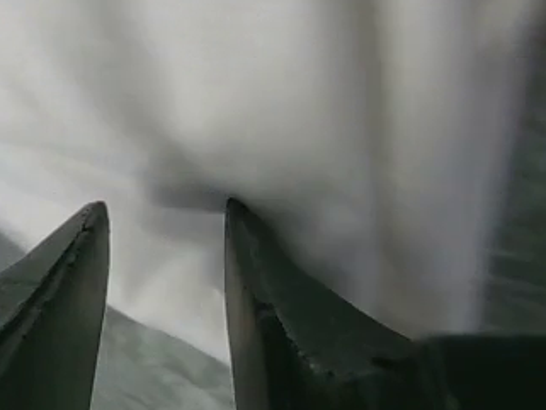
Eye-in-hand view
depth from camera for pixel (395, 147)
117 millimeters from the camera.
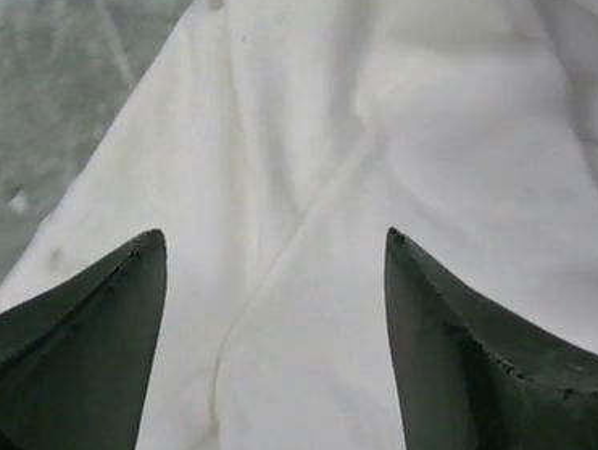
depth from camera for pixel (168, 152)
253 millimeters from the camera.
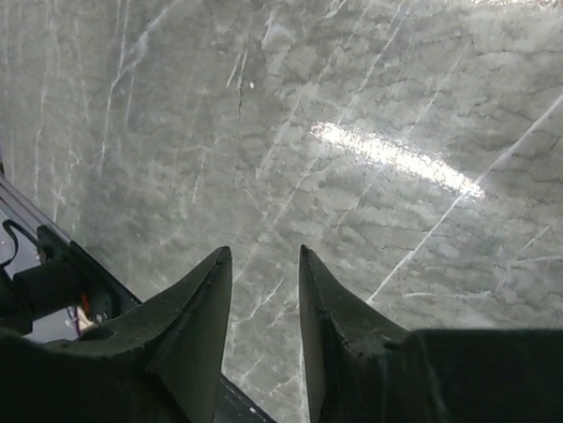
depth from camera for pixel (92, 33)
371 millimeters from the camera.
